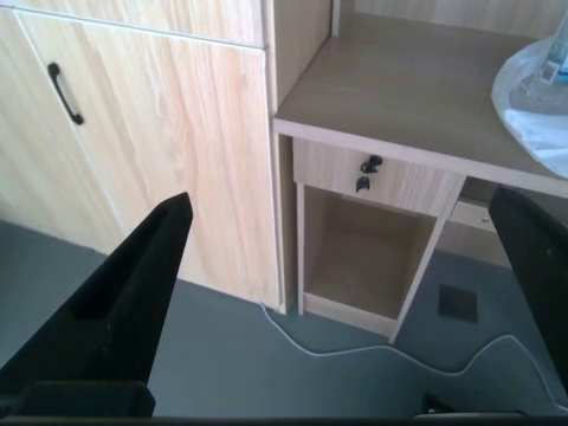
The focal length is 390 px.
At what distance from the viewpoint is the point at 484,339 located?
103.9 cm

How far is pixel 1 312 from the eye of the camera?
1.114 m

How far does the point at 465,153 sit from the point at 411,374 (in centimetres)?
66.5

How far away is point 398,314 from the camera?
3.157ft

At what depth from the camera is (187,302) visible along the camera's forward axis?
44.40 inches

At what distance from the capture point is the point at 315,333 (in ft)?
3.499

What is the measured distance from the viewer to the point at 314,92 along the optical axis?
2.184ft

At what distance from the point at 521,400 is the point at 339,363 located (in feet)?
1.512

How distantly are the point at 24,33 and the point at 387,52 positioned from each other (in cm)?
63.6

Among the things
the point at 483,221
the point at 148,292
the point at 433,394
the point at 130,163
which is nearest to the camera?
the point at 148,292

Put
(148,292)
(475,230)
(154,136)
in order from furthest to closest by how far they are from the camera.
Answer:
(475,230) > (154,136) > (148,292)

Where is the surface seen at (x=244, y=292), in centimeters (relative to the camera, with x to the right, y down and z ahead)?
(-10.5, 21.3, 104.3)

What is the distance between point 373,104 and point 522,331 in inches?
32.56

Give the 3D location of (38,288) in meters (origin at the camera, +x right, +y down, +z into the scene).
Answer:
(-0.706, 0.217, 1.156)

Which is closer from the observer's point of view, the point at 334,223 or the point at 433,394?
the point at 433,394

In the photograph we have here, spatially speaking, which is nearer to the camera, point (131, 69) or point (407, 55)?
point (131, 69)

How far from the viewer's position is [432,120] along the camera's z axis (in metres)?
0.616

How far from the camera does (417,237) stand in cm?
91.2

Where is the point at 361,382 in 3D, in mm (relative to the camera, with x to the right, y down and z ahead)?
(197, 434, 984)

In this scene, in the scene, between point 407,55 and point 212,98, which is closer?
point 212,98

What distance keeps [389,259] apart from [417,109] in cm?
54.0

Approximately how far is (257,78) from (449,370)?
34.26 inches

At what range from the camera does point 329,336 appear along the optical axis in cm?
105.8
